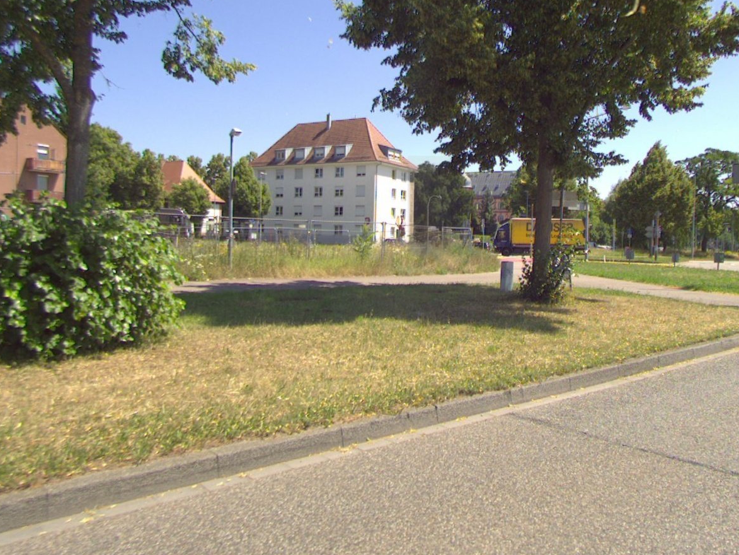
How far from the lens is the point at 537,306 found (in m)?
13.1

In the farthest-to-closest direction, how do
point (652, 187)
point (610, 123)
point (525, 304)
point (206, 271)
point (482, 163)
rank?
point (652, 187), point (206, 271), point (482, 163), point (610, 123), point (525, 304)

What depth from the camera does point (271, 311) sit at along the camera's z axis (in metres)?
11.5

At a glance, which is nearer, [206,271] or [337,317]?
[337,317]

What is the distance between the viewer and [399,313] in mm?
11800

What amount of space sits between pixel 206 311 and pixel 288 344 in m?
4.07

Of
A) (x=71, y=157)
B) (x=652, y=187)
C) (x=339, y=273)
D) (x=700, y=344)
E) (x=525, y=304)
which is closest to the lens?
(x=700, y=344)

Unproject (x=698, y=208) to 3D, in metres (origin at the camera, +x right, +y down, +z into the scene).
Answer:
(41.95, -8.43, 78.09)

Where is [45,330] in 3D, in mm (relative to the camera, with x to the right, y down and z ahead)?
(-3443, 540, 6789)

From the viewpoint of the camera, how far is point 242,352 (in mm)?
7514

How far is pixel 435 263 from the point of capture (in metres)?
25.9

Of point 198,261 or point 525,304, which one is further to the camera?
point 198,261

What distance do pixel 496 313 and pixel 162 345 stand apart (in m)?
6.24

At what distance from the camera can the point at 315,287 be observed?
53.1 ft

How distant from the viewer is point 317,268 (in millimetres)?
21409

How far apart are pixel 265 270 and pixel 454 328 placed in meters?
11.6

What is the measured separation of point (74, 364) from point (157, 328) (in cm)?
260

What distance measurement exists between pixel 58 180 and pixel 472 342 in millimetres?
61828

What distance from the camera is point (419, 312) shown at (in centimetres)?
1204

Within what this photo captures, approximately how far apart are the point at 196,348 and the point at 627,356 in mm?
5305

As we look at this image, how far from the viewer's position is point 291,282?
18.3m

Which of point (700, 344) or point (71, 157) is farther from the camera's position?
point (71, 157)

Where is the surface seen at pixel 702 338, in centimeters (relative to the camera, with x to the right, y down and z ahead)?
(488, 85, 905)
